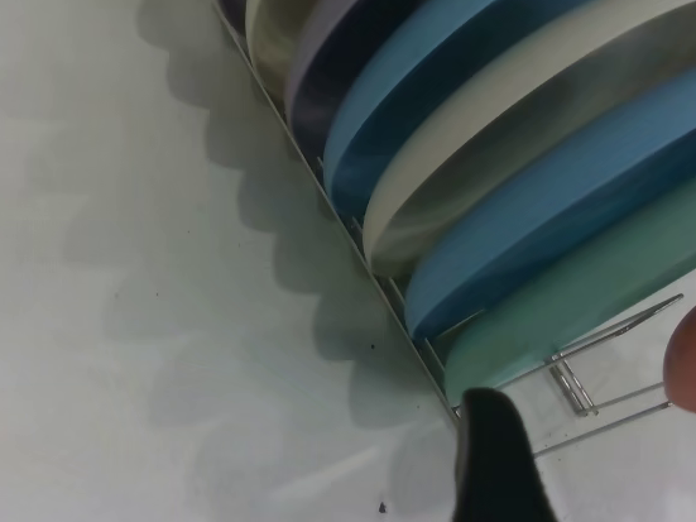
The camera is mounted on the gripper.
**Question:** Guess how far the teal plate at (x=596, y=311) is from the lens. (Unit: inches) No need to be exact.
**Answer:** about 10 in

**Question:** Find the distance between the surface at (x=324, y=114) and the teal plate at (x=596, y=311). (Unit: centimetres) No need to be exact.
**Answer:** about 14 cm

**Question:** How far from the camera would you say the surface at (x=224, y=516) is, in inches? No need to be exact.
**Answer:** about 12 in

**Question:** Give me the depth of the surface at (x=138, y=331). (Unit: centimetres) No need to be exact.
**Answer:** about 32 cm

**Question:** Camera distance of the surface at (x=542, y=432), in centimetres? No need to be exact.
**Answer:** about 39 cm

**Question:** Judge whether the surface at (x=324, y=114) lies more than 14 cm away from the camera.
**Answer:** yes

